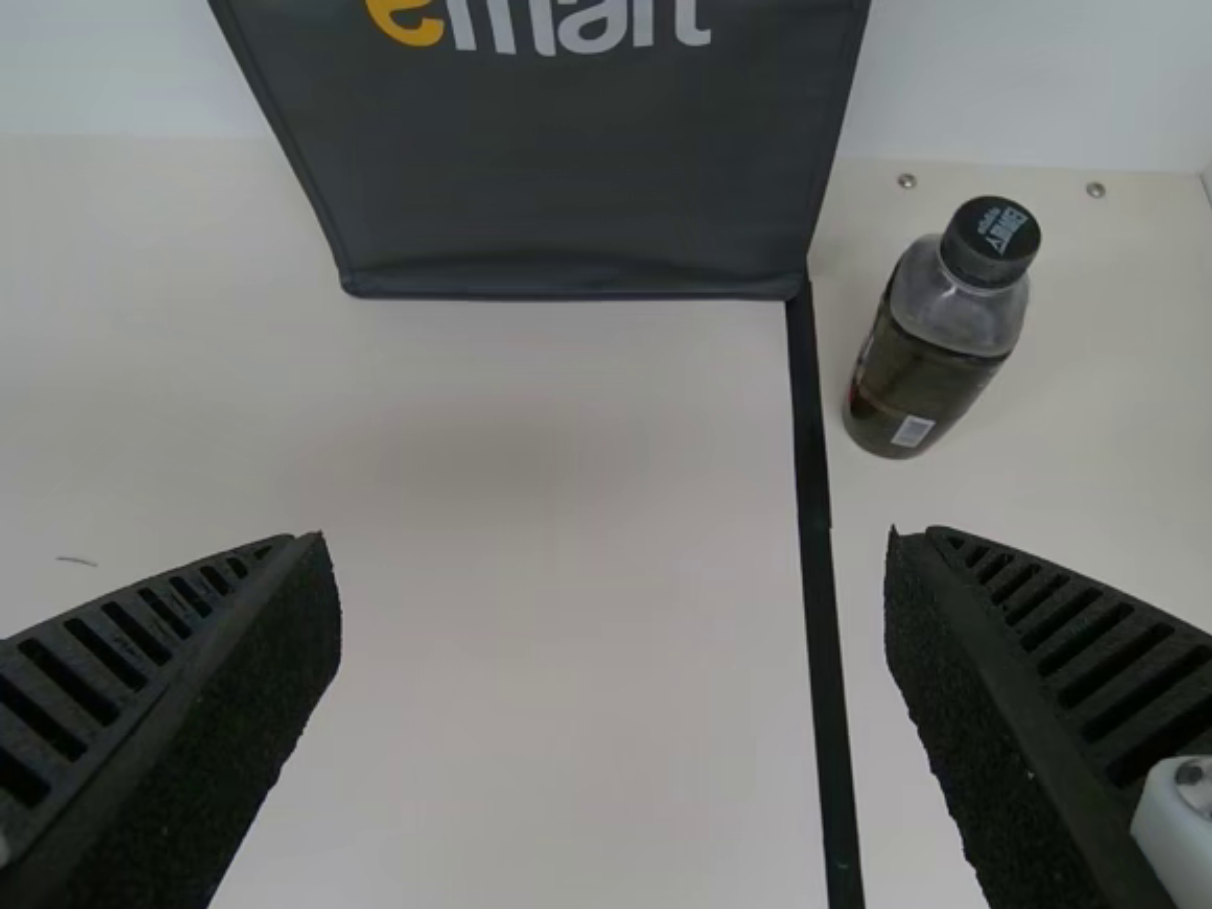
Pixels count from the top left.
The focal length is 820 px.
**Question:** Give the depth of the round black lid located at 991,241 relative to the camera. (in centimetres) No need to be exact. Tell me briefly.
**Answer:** Along the camera's viewing axis, the round black lid located at 991,241 is 35 cm out.

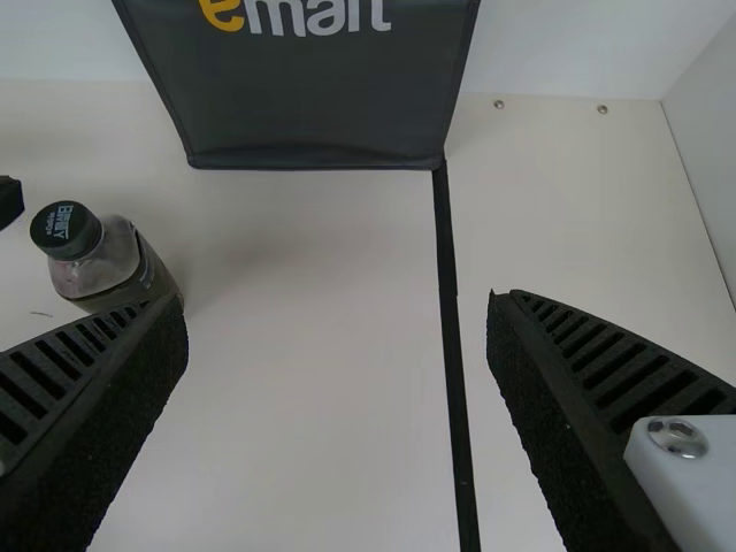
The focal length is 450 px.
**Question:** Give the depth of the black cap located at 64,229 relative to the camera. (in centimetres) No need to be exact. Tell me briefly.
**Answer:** Along the camera's viewing axis, the black cap located at 64,229 is 30 cm out.

